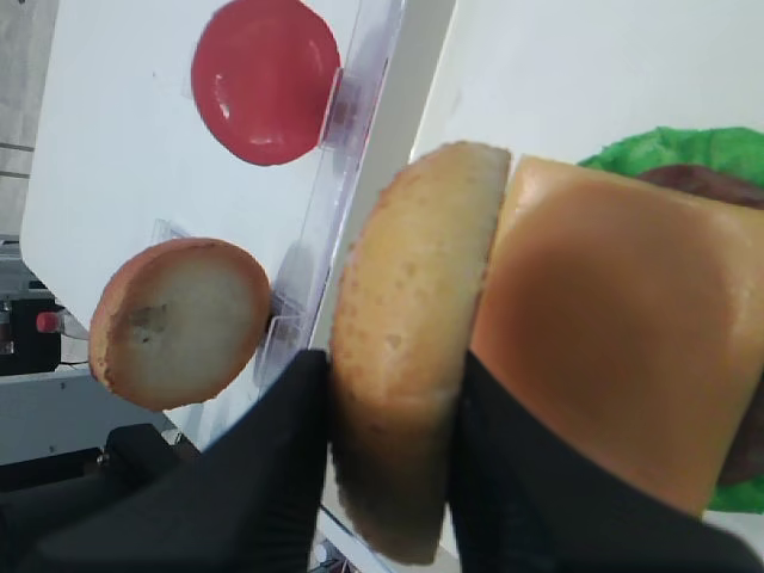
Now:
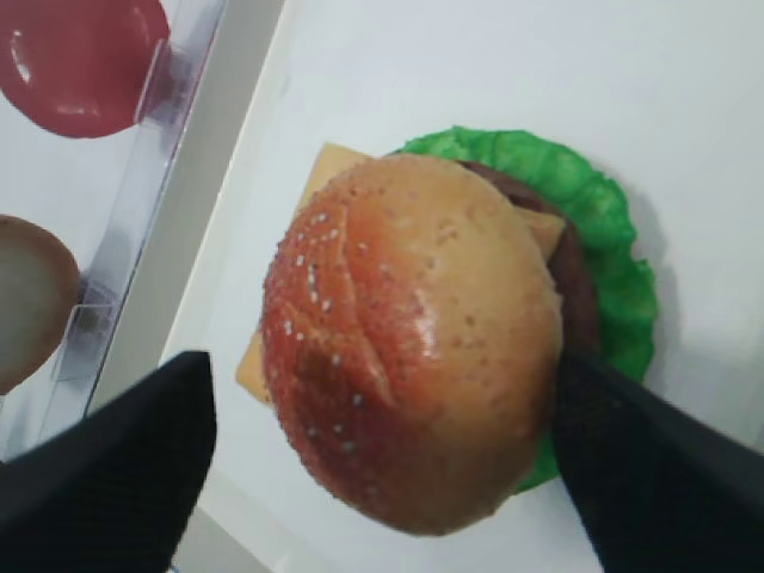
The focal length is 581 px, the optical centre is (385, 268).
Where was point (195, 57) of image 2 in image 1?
[364, 81]
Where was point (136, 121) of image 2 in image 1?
[317, 145]
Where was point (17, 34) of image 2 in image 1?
[218, 77]
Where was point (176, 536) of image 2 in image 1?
on the gripper
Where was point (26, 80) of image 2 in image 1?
[227, 117]
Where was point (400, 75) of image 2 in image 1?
[582, 76]
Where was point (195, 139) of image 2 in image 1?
[373, 158]
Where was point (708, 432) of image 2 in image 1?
on the gripper
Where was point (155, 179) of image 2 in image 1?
[331, 197]
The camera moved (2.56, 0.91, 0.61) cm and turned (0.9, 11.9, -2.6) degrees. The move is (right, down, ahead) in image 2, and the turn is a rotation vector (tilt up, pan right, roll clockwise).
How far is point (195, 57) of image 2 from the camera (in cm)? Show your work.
Match in image 1: (364, 81)
Lens distortion: small
With the camera's turn undone = (364, 81) rotated by (-0.9, -11.9, 2.6) degrees = (250, 82)
Parallax in x = 250 - 195 = 55 px
Pixels from centre = 250 - 385 = -135 px
Depth = (focal length · move right - pixels from centre · move ahead) / parallax = (581 · 2.56 - (-135) · 0.61) / 55 = (1487.36 - (-82.35)) / 55 = 1569.71 / 55 = 28.5 cm
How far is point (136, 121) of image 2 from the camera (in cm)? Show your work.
Match in image 1: (317, 145)
Lens distortion: small
With the camera's turn undone = (317, 145) rotated by (-0.9, -11.9, 2.6) degrees = (196, 143)
Parallax in x = 196 - 136 = 60 px
Pixels from centre = 196 - 385 = -189 px
Depth = (focal length · move right - pixels from centre · move ahead) / parallax = (581 · 2.56 - (-189) · 0.61) / 60 = (1487.36 - (-115.29)) / 60 = 1602.65 / 60 = 26.7 cm
